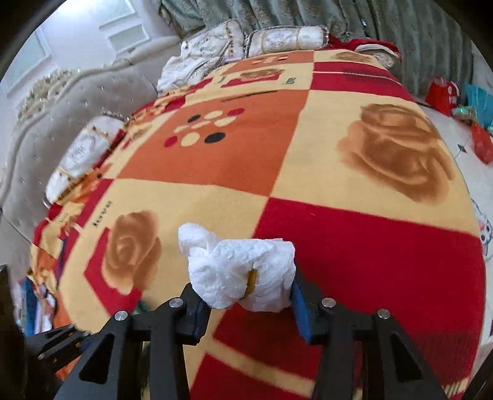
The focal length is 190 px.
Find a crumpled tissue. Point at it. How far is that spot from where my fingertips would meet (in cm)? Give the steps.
Where the fingertips would meet: pixel (249, 271), depth ≈ 12.9 cm
Crumpled tissue: pixel (243, 274), depth ≈ 8.4 cm
Ahead = object depth - fingertip depth = 8.4 - 12.9 = -4.5 cm
Right of the fingertips ≈ -0.3 cm
Down from the fingertips ≈ -1.1 cm
Straight-line distance = sqrt(ahead^2 + right^2 + down^2) = sqrt((-4.5)^2 + (-0.3)^2 + (-1.1)^2) = 4.6 cm
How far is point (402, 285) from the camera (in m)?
0.092
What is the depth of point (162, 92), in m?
1.070
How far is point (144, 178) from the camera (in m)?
0.261
